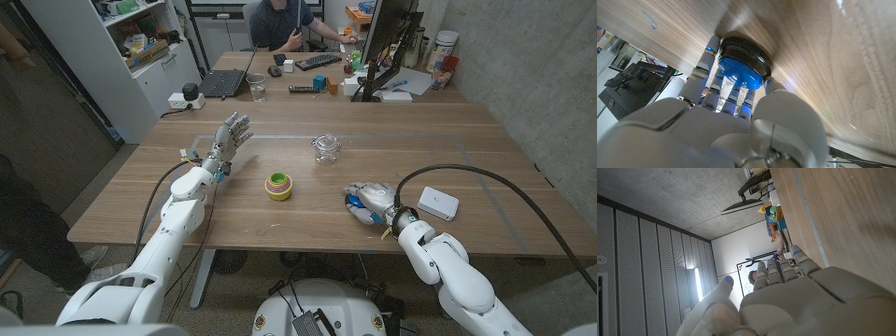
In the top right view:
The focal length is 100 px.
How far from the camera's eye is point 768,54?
110 millimetres

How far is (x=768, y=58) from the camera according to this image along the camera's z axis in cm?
11.0

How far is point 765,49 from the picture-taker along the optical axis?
4.32 inches
